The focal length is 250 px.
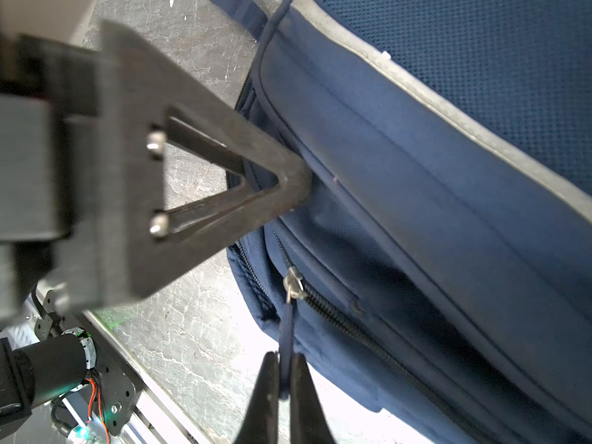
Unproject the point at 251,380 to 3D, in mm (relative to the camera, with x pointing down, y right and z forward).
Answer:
(146, -44, 243)

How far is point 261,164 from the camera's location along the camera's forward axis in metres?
0.099

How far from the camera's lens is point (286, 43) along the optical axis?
5.18 inches

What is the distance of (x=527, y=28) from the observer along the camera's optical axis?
0.326 feet

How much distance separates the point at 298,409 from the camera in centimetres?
6.5

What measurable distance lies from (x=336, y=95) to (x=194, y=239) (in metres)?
0.091

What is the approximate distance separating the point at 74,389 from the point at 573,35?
495 millimetres

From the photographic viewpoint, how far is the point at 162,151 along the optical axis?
0.071 metres

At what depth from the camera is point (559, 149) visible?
0.094 metres

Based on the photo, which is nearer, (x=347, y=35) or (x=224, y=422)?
(x=347, y=35)

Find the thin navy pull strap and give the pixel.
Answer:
(286, 330)

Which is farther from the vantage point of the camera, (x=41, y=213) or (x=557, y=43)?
(x=557, y=43)

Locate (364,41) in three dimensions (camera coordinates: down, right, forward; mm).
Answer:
(-79, 32, 117)

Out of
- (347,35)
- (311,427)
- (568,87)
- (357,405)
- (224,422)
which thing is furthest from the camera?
(224,422)

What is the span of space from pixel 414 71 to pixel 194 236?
11.1 centimetres

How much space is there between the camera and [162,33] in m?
0.304

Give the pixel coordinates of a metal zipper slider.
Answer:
[294,284]

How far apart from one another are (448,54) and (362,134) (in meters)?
0.044

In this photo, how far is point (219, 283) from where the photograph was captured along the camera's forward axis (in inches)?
10.23
